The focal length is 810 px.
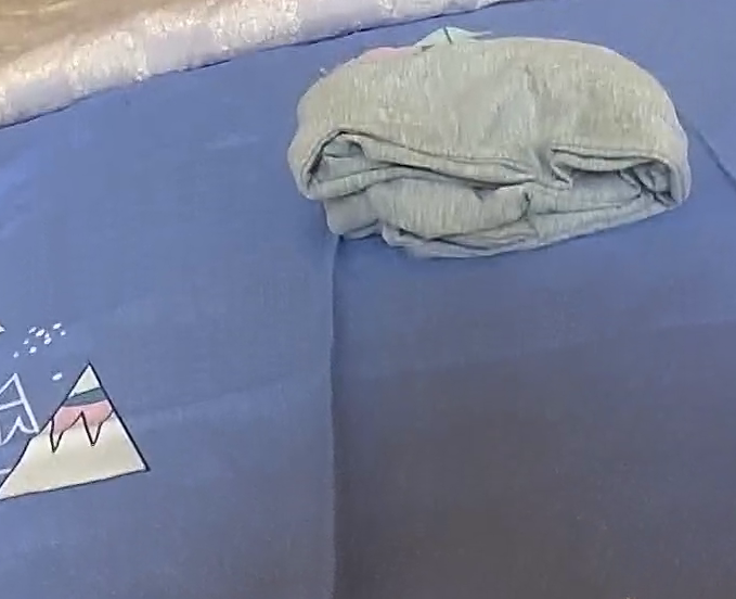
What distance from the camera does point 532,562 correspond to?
273 mm

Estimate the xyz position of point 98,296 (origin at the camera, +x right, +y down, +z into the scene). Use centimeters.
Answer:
(-17.5, -0.6, 51.0)

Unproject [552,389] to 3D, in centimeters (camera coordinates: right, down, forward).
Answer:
(8.1, 3.8, 34.8)

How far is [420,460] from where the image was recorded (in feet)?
1.075

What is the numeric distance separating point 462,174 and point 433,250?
0.154 feet

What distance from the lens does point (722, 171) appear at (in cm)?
48.7

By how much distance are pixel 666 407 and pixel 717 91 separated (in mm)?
381

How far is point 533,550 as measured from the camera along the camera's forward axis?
0.277 meters

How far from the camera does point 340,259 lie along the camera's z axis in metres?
0.475

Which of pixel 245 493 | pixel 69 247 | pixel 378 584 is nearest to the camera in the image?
pixel 378 584

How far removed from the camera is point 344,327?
16.50 inches

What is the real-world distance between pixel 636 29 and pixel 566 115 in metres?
0.367

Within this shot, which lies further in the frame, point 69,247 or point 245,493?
point 69,247

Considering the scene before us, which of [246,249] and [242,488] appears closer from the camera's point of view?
[242,488]

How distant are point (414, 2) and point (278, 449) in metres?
0.666

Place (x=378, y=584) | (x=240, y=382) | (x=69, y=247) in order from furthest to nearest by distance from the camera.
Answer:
(x=69, y=247), (x=240, y=382), (x=378, y=584)

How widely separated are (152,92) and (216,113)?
6.39 inches

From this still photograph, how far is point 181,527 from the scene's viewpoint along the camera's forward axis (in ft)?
1.065

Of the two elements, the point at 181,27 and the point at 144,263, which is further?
the point at 181,27

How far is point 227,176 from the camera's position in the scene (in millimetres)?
617

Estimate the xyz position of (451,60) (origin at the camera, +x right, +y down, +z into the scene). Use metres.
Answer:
(0.056, -0.165, 0.535)

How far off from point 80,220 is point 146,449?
30.8 cm

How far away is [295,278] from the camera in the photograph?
1.545 ft
